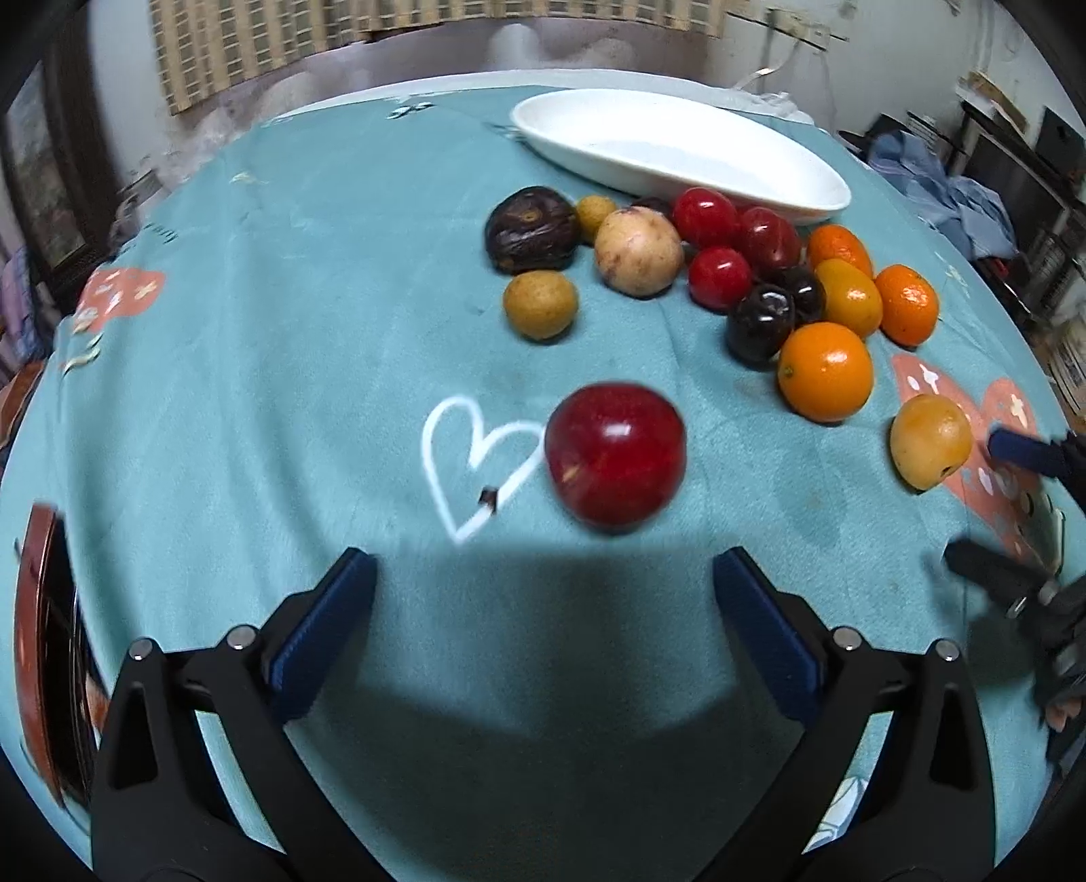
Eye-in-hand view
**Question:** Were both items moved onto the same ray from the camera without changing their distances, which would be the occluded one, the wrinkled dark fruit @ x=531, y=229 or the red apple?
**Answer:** the wrinkled dark fruit

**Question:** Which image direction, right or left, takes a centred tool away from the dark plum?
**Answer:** left

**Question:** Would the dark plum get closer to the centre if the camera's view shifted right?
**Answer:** yes

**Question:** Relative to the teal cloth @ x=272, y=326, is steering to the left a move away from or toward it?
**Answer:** toward

